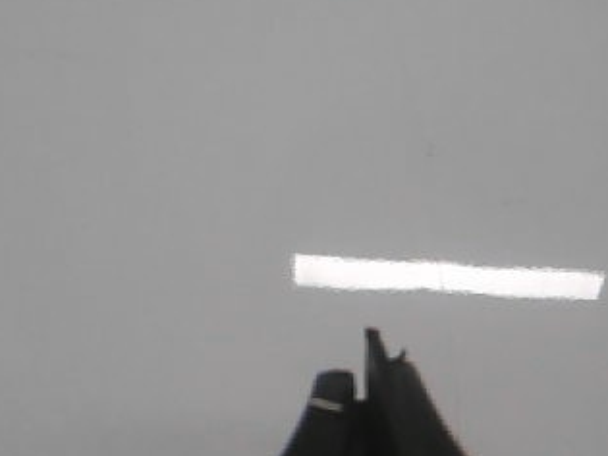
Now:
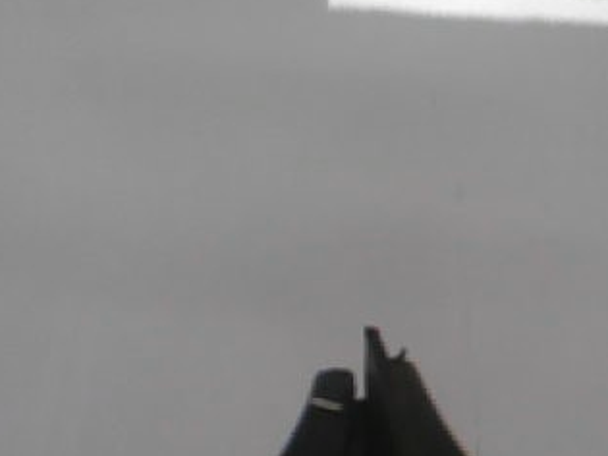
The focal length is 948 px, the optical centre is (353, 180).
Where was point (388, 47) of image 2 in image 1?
[357, 8]
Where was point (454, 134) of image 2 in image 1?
[423, 90]
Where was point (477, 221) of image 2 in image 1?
[450, 177]
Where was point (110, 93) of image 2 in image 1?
[81, 52]
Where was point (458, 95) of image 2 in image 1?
[426, 53]
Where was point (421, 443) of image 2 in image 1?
on the gripper
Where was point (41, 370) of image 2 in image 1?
out of view
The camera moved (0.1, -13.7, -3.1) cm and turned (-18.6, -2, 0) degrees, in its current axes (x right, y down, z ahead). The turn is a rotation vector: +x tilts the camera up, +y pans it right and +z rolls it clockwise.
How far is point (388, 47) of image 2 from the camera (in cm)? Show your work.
Match in image 1: (357, 8)
Lens distortion: small
With the camera's turn undone = (357, 8) rotated by (18.6, 2, 0) degrees = (393, -343)
Disparity in y = -343 - 47 = -390 px
Pixels from centre = -343 - 180 = -523 px
Depth = (focal length * move down - pixels from centre * move ahead) / disparity = (948 * (-13.7) - (-523) * (-3.1)) / (-390) = (-12987.6 - 1621.3) / (-390) = -14608.9 / (-390) = 37.5 cm
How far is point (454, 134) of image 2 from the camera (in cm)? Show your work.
Match in image 1: (423, 90)
Lens distortion: small
With the camera's turn undone = (423, 90) rotated by (18.6, 2, 0) degrees = (465, -243)
Disparity in y = -243 - 134 = -377 px
Pixels from centre = -243 - 180 = -423 px
Depth = (focal length * move down - pixels from centre * move ahead) / disparity = (948 * (-13.7) - (-423) * (-3.1)) / (-377) = (-12987.6 - 1311.3) / (-377) = -14298.9 / (-377) = 37.9 cm
